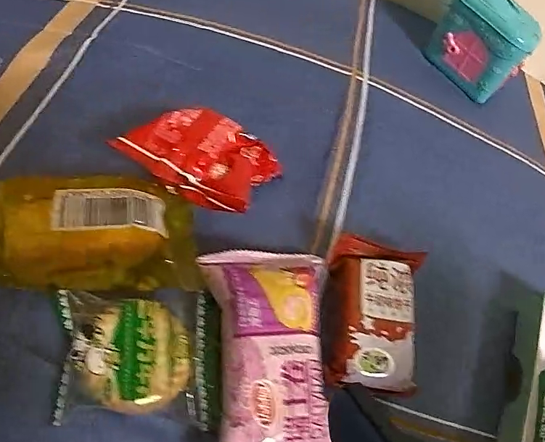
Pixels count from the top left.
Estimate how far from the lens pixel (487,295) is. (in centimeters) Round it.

26 cm

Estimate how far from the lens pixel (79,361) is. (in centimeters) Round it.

17 cm

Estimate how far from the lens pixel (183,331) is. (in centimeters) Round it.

19 cm

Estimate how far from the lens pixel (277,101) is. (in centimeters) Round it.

29 cm

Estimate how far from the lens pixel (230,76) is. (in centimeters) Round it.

29 cm

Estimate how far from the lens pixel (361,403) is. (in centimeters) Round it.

10 cm

